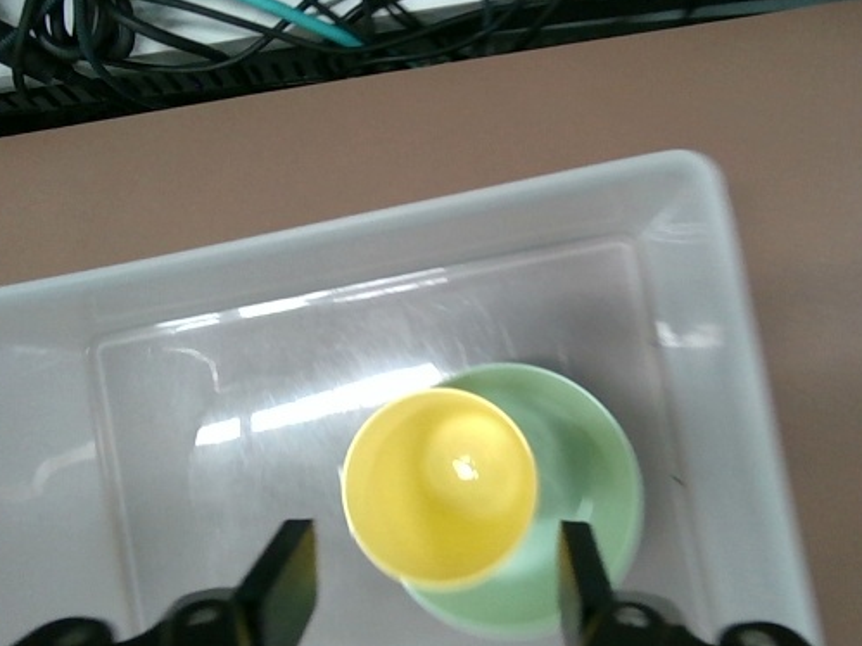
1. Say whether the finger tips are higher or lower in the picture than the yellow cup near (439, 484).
lower
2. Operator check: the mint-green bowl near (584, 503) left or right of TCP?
right
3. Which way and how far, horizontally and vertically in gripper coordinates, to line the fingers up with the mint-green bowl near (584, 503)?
6.4 centimetres to the right and 4.2 centimetres down
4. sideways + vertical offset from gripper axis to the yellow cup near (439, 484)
0.7 centimetres to the left and 2.5 centimetres down
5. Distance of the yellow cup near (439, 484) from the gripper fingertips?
15.0 centimetres
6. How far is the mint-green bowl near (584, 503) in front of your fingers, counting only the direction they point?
17.0 centimetres
